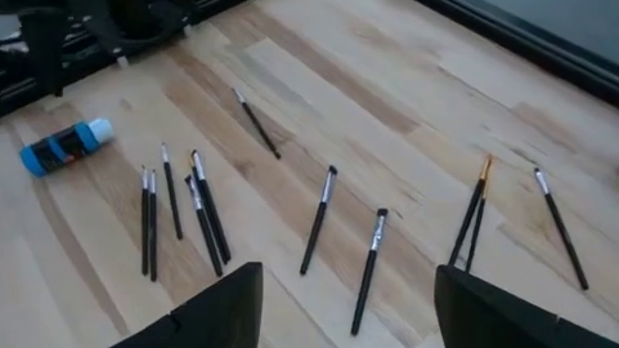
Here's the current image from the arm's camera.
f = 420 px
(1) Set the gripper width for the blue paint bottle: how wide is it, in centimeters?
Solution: 3.5
